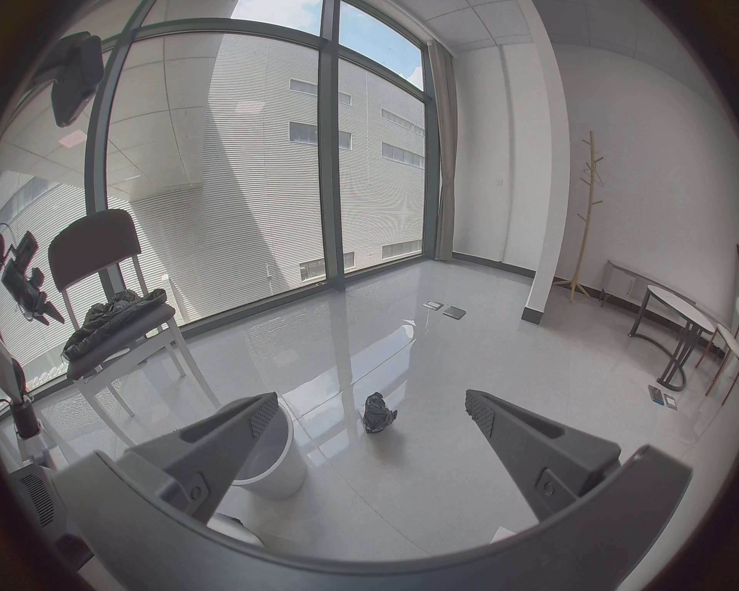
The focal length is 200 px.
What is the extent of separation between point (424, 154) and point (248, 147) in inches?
78.06

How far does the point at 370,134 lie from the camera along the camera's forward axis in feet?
4.898

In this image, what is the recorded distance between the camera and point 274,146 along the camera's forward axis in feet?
3.506

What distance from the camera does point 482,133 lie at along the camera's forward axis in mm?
1739

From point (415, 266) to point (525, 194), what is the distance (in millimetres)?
1542

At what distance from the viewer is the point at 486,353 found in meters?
0.890

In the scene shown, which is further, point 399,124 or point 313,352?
point 399,124

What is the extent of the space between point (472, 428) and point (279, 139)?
1.863m

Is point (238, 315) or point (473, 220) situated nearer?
point (238, 315)

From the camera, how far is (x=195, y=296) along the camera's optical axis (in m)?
1.005

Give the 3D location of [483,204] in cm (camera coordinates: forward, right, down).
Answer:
(207.4, 137.0, -109.5)

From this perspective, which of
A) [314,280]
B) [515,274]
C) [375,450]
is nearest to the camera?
[375,450]

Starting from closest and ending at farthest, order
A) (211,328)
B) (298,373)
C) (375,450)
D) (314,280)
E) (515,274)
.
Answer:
1. (375,450)
2. (298,373)
3. (211,328)
4. (314,280)
5. (515,274)

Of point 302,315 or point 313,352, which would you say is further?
point 302,315

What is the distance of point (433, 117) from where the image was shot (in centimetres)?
181.2

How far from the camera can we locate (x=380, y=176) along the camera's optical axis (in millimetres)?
1732

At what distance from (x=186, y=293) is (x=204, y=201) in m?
0.572

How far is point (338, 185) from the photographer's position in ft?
4.354

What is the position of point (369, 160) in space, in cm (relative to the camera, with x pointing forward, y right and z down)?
(158.9, 0.2, -121.4)

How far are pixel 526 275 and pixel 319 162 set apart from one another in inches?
96.90

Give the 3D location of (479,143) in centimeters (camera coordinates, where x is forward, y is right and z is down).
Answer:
(180.5, 130.1, -178.8)

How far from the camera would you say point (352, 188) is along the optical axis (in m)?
1.565

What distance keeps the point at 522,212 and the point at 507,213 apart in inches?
7.17
